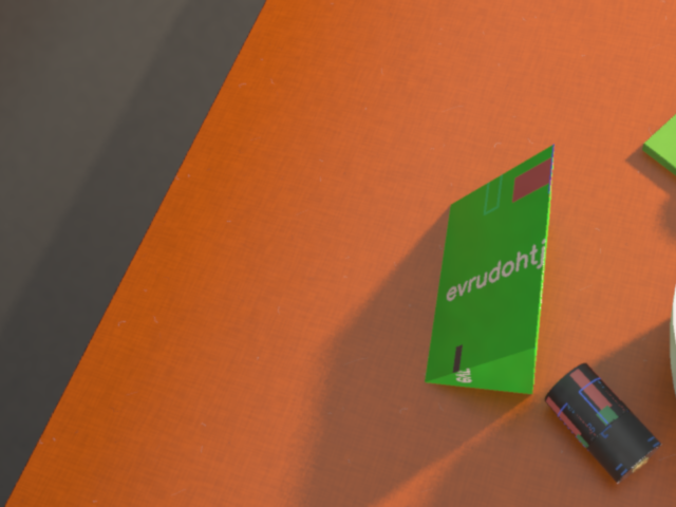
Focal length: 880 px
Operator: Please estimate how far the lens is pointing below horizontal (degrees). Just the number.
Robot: 62
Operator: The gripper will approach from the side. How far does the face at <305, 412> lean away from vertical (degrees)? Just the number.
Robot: 90
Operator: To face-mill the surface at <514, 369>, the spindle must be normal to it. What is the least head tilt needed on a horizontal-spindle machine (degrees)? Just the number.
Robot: 0
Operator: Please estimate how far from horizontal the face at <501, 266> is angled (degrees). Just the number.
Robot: 52
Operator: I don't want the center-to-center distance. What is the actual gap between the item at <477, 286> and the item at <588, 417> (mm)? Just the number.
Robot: 10
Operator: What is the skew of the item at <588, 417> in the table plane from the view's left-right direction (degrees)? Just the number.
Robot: 55
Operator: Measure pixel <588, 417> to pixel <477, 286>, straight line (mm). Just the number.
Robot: 99
